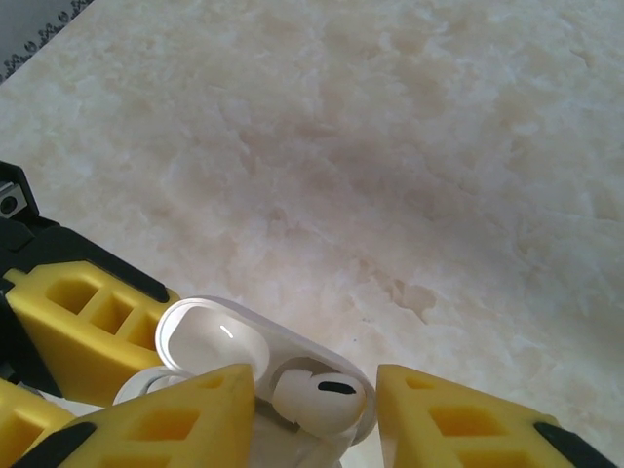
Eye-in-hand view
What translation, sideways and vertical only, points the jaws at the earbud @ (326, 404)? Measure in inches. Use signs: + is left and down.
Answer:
-0.1, +0.1
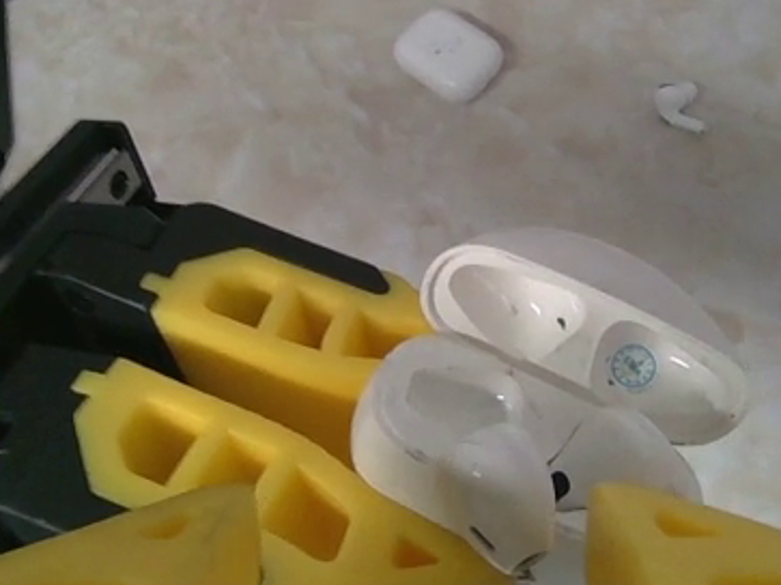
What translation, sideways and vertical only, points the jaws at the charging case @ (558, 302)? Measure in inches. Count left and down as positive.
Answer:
-0.8, -0.3
